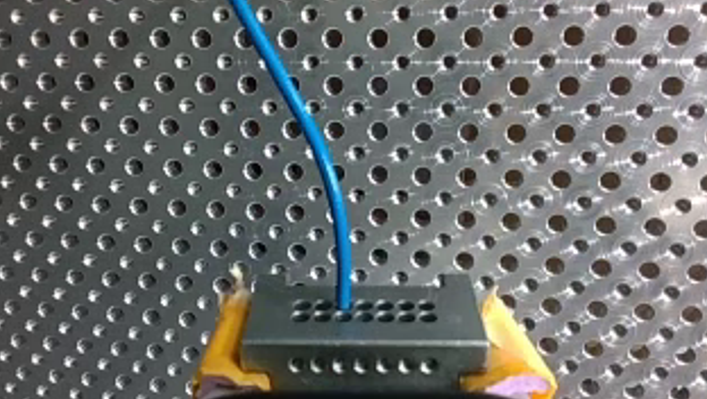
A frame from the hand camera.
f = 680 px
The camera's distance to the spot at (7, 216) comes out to 35.5 centimeters.
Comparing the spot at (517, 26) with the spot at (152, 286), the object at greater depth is the spot at (152, 286).
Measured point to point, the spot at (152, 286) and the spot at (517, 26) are 21.7 centimeters apart.
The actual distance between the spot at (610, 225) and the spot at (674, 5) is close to 9.4 centimeters.
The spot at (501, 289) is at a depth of 31.7 centimeters.
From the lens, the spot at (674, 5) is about 27.2 centimeters away.
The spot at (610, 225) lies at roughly 30.4 centimeters from the camera.
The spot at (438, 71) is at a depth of 29.5 centimeters.
